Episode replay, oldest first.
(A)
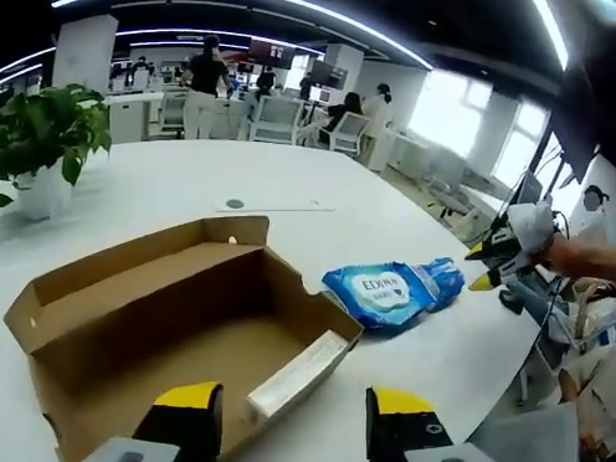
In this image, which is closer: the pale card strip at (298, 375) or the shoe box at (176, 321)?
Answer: That would be the pale card strip.
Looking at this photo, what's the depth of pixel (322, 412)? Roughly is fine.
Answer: Its depth is about 24 centimetres.
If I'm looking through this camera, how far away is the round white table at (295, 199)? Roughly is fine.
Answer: That's 67 centimetres.
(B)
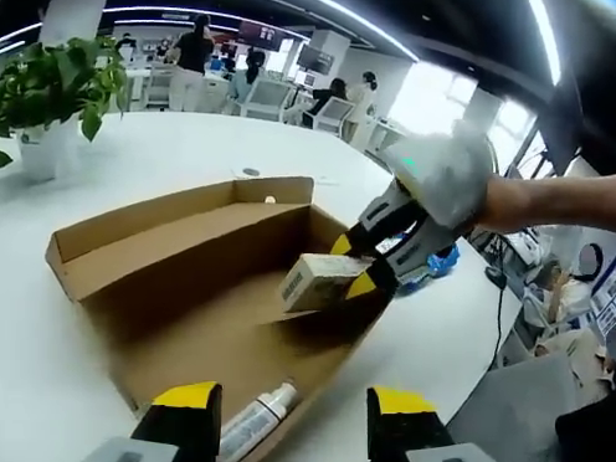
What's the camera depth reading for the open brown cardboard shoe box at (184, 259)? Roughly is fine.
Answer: Roughly 21 centimetres.
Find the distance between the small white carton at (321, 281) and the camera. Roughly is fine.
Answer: About 23 centimetres from the camera.
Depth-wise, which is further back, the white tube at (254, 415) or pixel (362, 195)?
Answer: That would be pixel (362, 195).
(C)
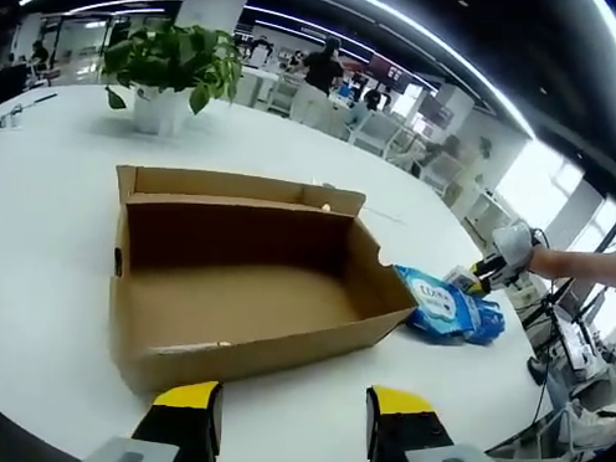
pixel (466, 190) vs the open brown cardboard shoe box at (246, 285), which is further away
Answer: My answer is pixel (466, 190).
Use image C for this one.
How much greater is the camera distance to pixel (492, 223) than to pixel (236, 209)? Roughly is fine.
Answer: Depth difference is 336 centimetres.
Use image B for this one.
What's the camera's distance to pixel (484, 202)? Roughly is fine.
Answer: 19 centimetres from the camera.
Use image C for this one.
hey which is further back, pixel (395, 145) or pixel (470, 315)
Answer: That's pixel (395, 145).
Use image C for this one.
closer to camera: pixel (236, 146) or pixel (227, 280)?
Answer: It's pixel (227, 280).
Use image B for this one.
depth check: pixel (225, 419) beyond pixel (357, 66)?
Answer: Nope
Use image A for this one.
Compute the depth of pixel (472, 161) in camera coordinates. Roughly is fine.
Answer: Depth: 377 centimetres.
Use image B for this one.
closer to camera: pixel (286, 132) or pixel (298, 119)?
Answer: That's pixel (286, 132).
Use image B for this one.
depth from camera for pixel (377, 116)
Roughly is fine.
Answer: About 471 centimetres from the camera.
